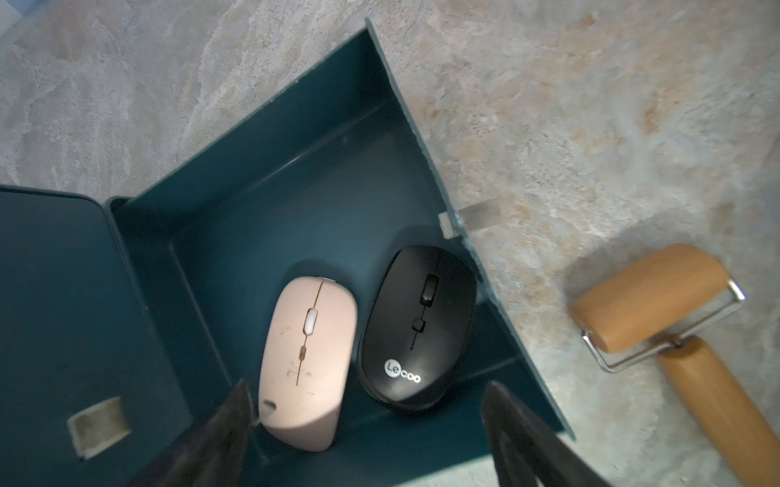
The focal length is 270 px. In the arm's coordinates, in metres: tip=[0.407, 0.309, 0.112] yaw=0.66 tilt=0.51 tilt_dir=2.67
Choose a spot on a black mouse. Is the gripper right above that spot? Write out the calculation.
Black mouse: at (415, 335)
Where the gripper would land: (401, 337)
Error right in the picture ≈ 0.008 m
Error up in the picture ≈ 0.000 m
Picture right, in the arm's axes = (cos(yaw), sin(yaw)) = (cos(0.66), sin(0.66)) = (0.790, 0.613)
Picture up, in the arm's axes = (-sin(yaw), cos(yaw)) = (-0.613, 0.790)
Move = error right × picture right + error up × picture up = 0.008 × (0.790, 0.613) + 0.000 × (-0.613, 0.790) = (0.006, 0.005) m
Goal = tip + move = (0.407, 0.309) + (0.006, 0.005) = (0.413, 0.314) m
Length of the move = √(0.006² + 0.005²) = 0.008 m
Lined up (within 0.02 m)? 0.008 < 0.02, so yes
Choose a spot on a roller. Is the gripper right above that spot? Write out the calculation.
Roller: at (664, 286)
Where the gripper would land: (401, 337)
Error right in the picture ≈ 0.127 m
Error up in the picture ≈ 0.032 m
Picture right, in the arm's axes = (cos(yaw), sin(yaw)) = (cos(0.66), sin(0.66)) = (0.790, 0.613)
Picture up, in the arm's axes = (-sin(yaw), cos(yaw)) = (-0.613, 0.790)
Move = error right × picture right + error up × picture up = 0.127 × (0.790, 0.613) + 0.032 × (-0.613, 0.790) = (0.081, 0.103) m
Goal = tip + move = (0.407, 0.309) + (0.081, 0.103) = (0.488, 0.412) m
Length of the move = √(0.081² + 0.103²) = 0.131 m
Lined up (within 0.02 m)? 0.131 ≥ 0.02, so no
